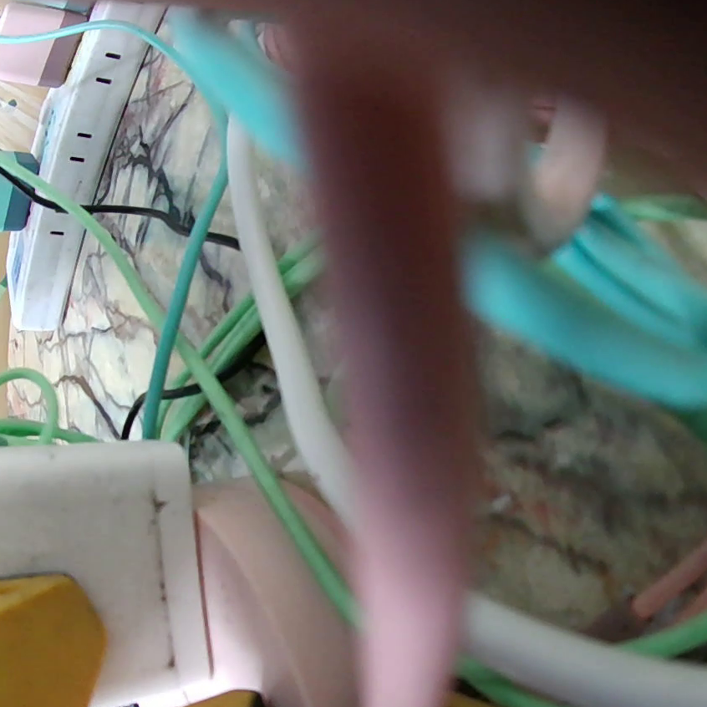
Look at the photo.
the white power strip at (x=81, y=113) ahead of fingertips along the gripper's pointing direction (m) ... 0.194
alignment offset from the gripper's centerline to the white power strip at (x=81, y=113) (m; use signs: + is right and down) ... [-0.124, -0.101]
